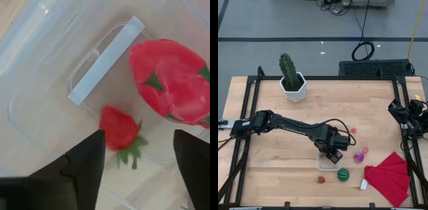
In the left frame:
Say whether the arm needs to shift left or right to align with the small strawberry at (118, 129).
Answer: left
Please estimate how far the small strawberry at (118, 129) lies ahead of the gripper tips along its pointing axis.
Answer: 1.6 inches
